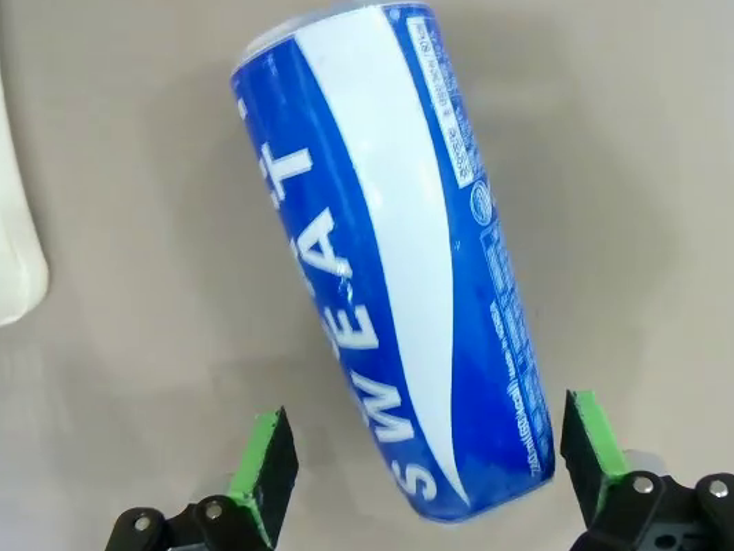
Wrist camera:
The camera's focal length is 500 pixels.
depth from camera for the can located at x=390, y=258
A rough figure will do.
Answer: 10cm.
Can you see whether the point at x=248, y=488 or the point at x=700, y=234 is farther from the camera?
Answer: The point at x=700, y=234.
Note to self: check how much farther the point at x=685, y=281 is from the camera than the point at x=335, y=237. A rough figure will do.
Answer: 5cm.
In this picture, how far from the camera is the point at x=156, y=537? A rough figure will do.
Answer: 9cm.
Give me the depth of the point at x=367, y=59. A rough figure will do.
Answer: 9cm.
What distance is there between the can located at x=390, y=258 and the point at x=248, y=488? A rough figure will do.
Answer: 6cm.
